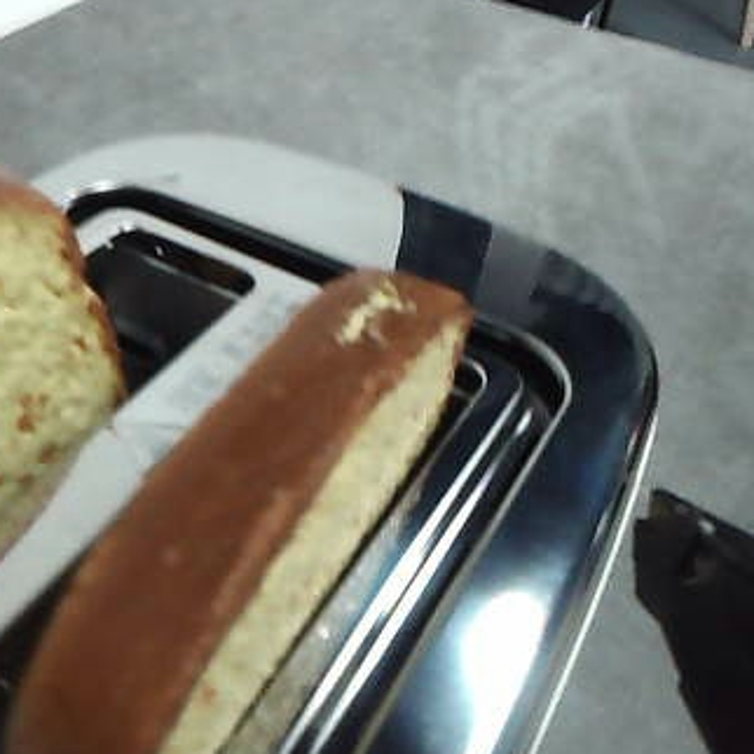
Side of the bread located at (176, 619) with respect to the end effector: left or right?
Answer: left
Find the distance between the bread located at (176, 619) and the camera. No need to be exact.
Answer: roughly 12 centimetres
